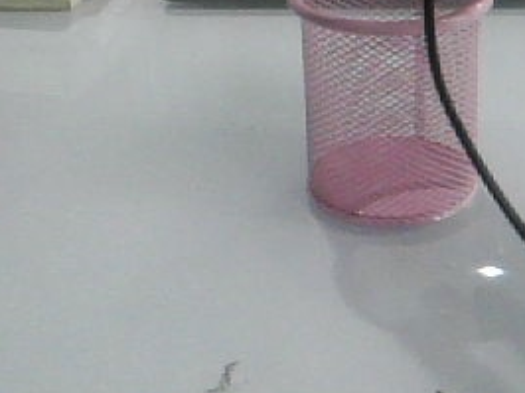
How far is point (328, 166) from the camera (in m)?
0.430
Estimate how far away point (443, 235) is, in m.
0.432
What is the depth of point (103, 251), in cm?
42.3
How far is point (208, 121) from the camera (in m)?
0.538
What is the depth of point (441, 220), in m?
0.433
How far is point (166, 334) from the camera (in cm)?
37.0
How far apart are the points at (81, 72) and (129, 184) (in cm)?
15.6
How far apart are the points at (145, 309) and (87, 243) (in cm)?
6.0
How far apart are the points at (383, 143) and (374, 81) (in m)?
0.028
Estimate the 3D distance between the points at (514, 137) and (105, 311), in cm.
23.2
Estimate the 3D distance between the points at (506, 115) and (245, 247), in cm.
18.2
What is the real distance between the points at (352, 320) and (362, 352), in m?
0.020
